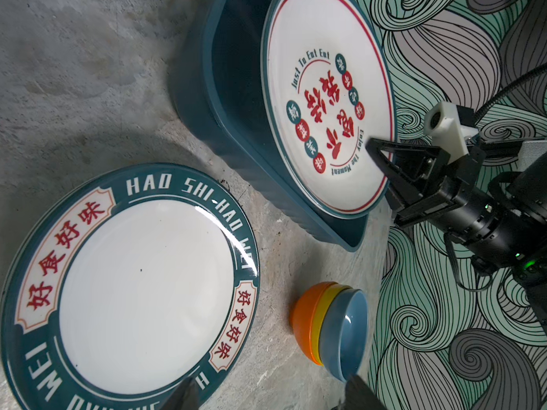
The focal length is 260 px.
Prompt: What's the along-axis gap between the gripper tips and the top plate at <325, 81>? In meters, please. No need to be exact. Leave out the unit.
Response: 0.23

Prompt: Which direction, left or right, aligns the end effector with the top plate at <325, 81>?
Response: right

Prompt: Camera frame question: should the TCP go up or down to point at the top plate at <325, 81>?
Response: up

